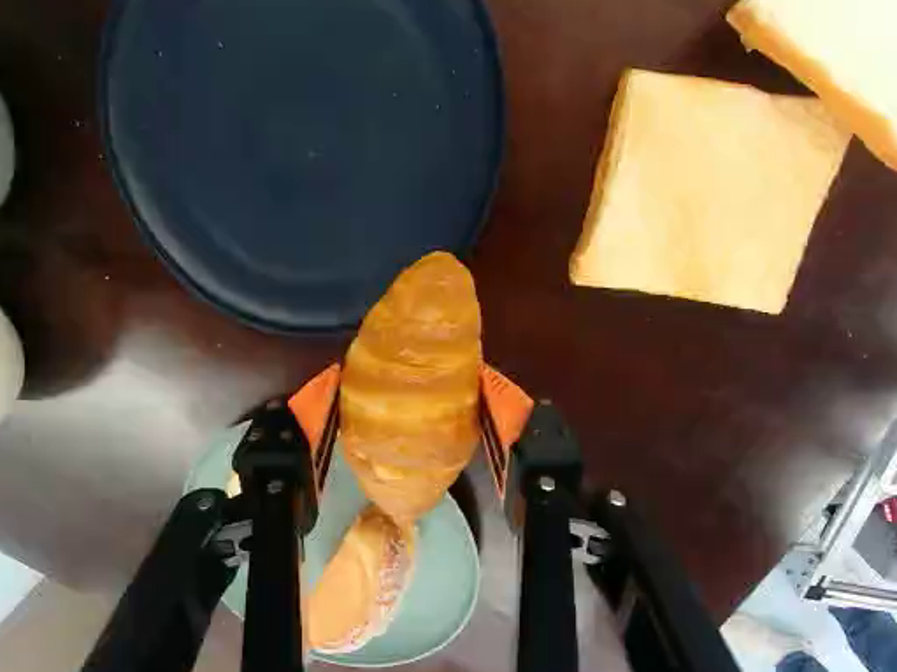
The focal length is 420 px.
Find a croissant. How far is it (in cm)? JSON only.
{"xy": [415, 355], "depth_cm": 16.3}
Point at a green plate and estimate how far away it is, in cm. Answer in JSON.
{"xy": [446, 585], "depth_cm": 34.0}
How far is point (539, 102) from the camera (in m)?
0.23
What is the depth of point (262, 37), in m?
0.25
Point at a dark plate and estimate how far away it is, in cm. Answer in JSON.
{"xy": [302, 100], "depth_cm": 25.4}
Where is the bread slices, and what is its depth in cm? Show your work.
Position in the image: (708, 186)
Opposite edges: (691, 299), (731, 83)
Size in the image = √((731 - 691)² + (299 - 83)²) = 220 px
Actual size ≈ 10.8 cm
Depth = focal length · actual size / size in the image = 420 · 10.8 / 220 = 20.6 cm
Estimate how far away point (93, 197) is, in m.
0.31
